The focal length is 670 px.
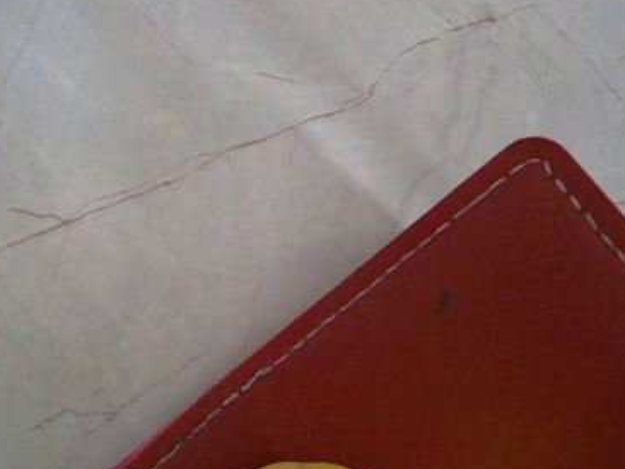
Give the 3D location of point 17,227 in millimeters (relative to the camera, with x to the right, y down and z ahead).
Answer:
(-43, -1, 97)

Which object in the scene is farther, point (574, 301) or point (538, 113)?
point (538, 113)

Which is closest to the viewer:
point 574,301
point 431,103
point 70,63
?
point 574,301

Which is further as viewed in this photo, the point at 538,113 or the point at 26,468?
the point at 538,113

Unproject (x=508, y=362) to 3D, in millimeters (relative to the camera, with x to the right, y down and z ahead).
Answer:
(25, 16, 86)

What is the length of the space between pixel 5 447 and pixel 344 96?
8.0 centimetres

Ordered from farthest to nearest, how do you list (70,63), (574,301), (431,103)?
1. (431,103)
2. (70,63)
3. (574,301)

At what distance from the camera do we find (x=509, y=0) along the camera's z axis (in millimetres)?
146

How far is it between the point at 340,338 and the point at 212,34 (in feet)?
0.20

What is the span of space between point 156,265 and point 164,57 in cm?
3.6

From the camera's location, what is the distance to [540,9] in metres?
0.15

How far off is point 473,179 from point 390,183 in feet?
0.12

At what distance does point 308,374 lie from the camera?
8.9 centimetres

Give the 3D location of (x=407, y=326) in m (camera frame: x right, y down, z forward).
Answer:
(0.012, 0.012, 0.088)

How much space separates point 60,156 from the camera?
102mm

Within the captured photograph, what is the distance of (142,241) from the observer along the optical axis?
10.3cm

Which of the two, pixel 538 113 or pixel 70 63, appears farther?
pixel 538 113

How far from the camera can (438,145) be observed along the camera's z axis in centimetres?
12.9

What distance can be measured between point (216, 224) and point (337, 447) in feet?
0.13

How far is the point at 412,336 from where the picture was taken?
0.09 metres

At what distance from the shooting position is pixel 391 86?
0.13 metres

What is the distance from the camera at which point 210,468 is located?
0.288 feet
